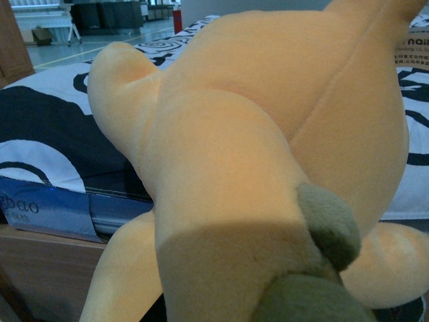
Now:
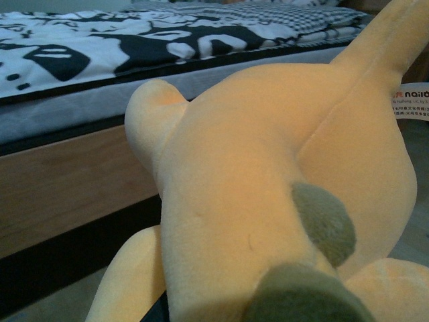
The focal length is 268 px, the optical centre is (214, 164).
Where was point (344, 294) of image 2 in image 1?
on the gripper
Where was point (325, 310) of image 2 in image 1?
on the gripper
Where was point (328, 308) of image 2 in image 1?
on the gripper
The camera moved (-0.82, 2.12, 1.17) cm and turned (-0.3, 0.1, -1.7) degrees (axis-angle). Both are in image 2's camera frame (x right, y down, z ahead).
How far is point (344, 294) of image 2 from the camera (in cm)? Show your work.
Same point in image 1: it moves with the camera, so can't triangulate
Depth by eye ≈ 6.8 cm
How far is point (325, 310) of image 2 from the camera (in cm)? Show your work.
Same point in image 1: it moves with the camera, so can't triangulate
Depth by eye ≈ 6.3 cm
